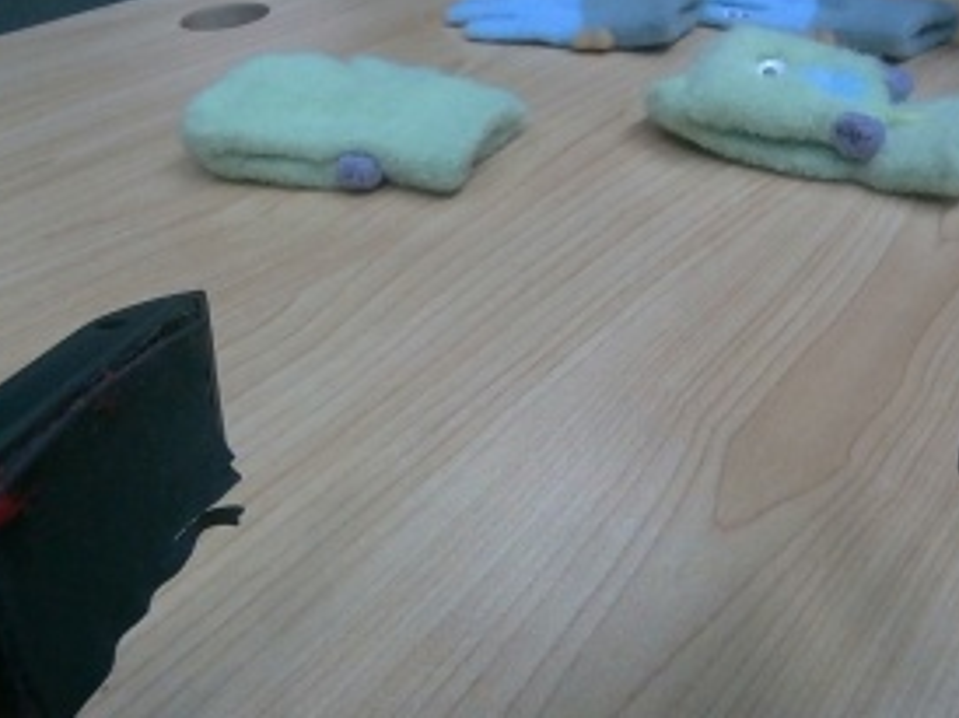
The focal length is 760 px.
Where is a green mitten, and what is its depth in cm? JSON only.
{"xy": [313, 120], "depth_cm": 26.2}
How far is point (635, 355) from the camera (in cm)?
19.0
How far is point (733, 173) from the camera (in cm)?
26.3
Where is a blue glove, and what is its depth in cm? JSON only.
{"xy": [575, 12], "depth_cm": 37.1}
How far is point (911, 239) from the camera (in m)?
0.226
